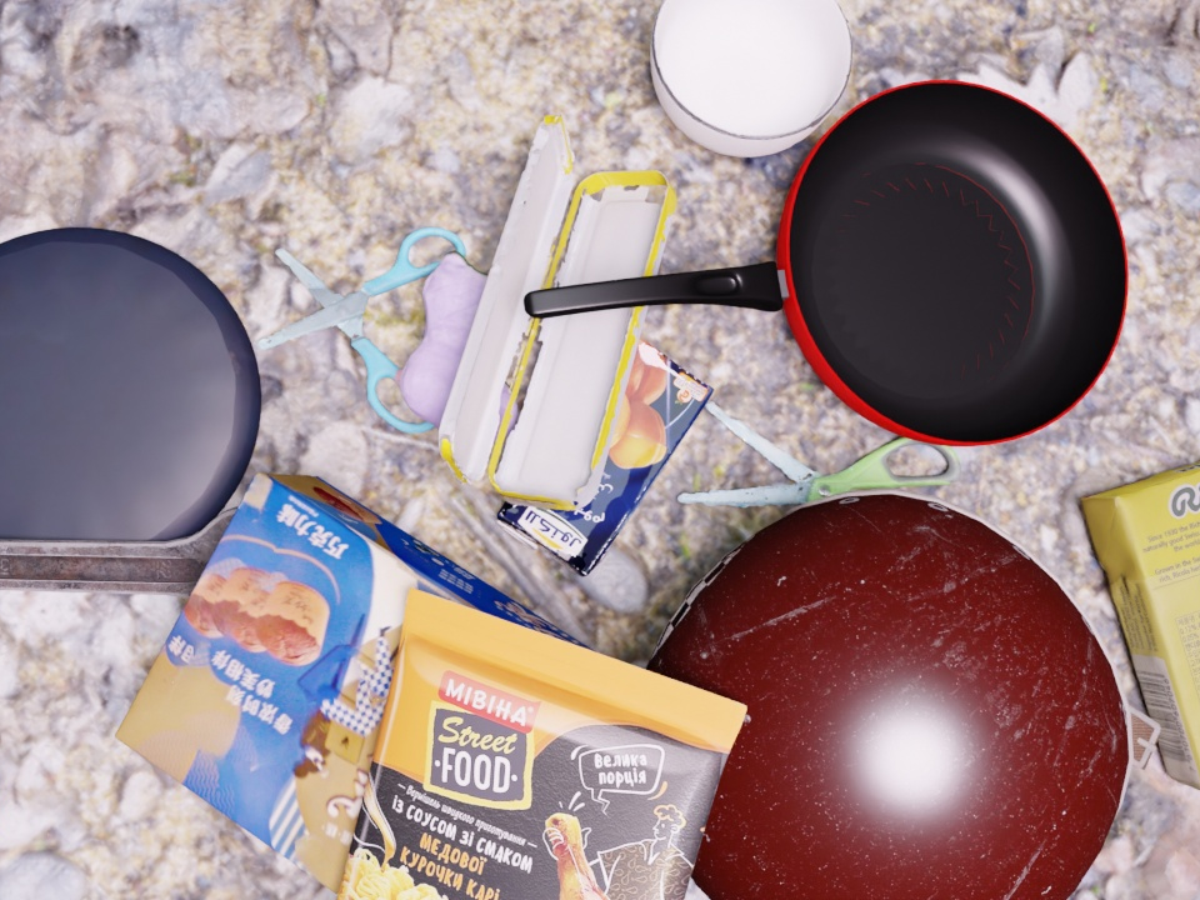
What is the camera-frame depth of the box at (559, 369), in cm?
61.6
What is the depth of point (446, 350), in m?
0.625
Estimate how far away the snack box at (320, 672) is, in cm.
57.3
